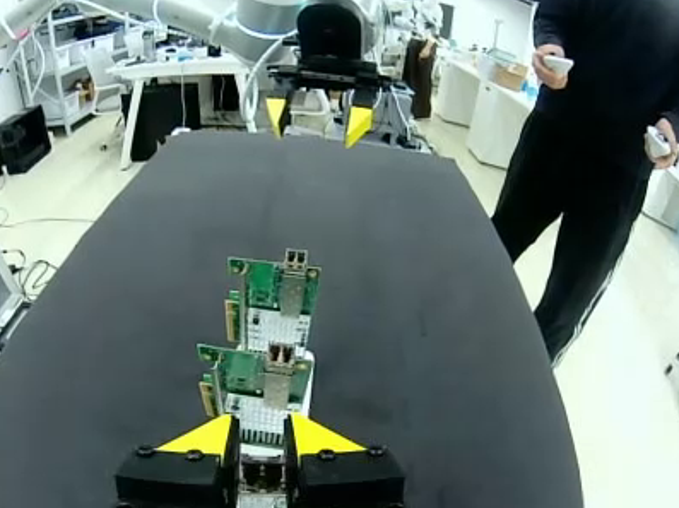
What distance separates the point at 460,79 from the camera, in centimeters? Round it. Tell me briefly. Looking through the camera, the point at 460,79 is about 350 centimeters away.
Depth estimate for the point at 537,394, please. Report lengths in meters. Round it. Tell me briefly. From the viewpoint of this photo, the point at 537,394 is 0.35 meters away.
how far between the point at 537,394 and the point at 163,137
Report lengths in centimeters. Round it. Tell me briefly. From the point at 537,394 to the point at 163,137 it is 264 centimeters.
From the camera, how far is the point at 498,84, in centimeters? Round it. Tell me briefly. The camera sees the point at 498,84 at a depth of 267 centimeters.
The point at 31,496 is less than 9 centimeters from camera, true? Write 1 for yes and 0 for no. 0
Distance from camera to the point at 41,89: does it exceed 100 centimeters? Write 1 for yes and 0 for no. 1
